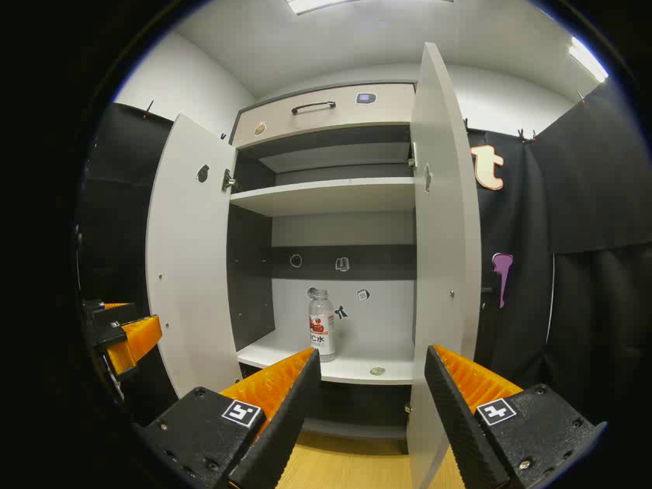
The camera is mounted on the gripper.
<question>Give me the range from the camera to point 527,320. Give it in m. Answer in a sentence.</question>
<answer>The depth of point 527,320 is 0.700m.</answer>
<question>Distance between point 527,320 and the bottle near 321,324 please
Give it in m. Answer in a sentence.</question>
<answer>distance from point 527,320 to the bottle near 321,324 is roughly 0.939m</answer>
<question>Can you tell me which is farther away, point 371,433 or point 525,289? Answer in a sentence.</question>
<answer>For point 371,433 versus point 525,289, the deeper object is point 525,289.</answer>
